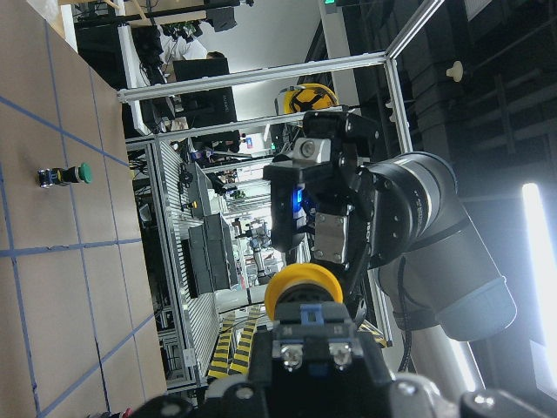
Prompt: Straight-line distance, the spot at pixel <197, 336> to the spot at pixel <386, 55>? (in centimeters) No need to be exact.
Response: 152 cm

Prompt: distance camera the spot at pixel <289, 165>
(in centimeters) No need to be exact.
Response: 21 cm

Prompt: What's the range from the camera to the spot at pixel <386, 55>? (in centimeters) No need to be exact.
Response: 130 cm

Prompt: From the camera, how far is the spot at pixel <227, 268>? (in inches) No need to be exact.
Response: 80 in

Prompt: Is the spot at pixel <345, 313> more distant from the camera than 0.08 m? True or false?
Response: true

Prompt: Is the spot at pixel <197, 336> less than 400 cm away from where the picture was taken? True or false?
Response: true

